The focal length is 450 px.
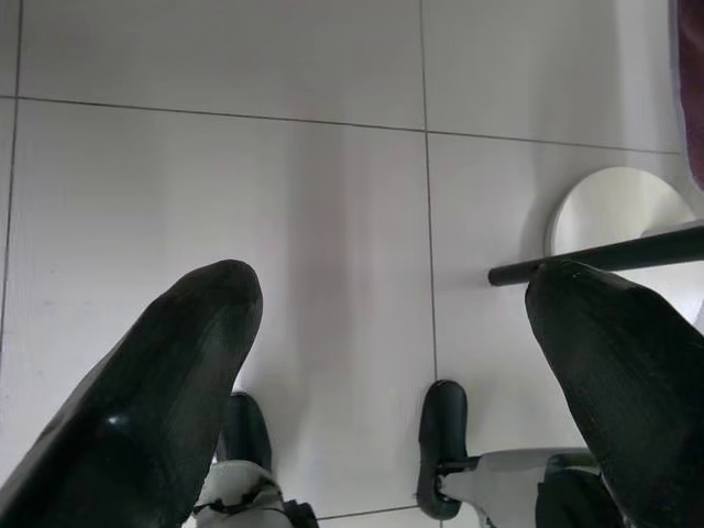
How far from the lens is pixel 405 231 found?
2.245 feet

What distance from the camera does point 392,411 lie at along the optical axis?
64.0cm

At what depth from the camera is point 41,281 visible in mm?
553

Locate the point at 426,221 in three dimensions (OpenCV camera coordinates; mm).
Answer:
(106, -64, 697)

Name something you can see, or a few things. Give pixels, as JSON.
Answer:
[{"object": "pale tiled floor", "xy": [221, 166]}]

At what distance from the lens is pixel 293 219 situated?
63.7 centimetres

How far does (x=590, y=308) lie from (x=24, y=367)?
2.133ft

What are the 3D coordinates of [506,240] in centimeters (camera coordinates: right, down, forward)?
(24.0, -3.6, 72.4)

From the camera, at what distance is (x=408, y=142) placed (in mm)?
714

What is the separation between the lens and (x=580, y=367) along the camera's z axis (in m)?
0.08

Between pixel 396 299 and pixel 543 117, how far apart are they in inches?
17.54

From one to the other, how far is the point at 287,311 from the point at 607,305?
564 millimetres

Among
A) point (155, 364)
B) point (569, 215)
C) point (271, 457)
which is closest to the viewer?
point (155, 364)

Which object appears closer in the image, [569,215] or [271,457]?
[271,457]

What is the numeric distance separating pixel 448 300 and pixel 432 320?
0.129 feet

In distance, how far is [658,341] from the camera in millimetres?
65

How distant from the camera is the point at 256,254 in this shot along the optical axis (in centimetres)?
61.6

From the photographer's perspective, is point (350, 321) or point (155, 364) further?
point (350, 321)
